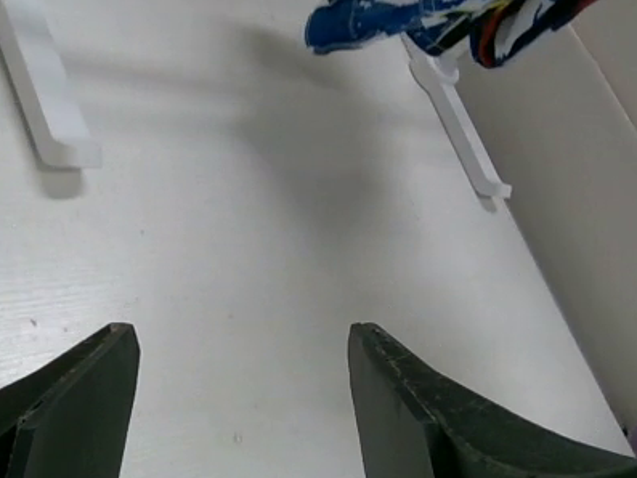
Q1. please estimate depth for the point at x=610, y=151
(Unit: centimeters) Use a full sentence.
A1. The estimated depth of the point at x=610, y=151 from the camera is 74.1 cm.

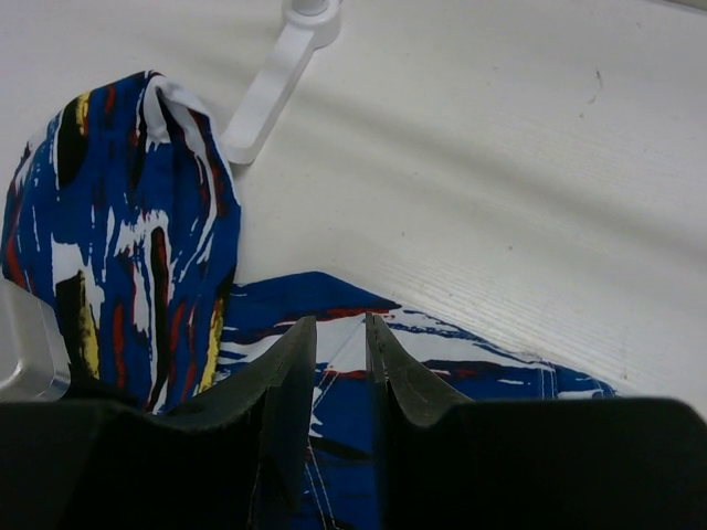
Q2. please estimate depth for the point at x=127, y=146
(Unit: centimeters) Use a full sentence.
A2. The estimated depth of the point at x=127, y=146 from the camera is 34.4 cm.

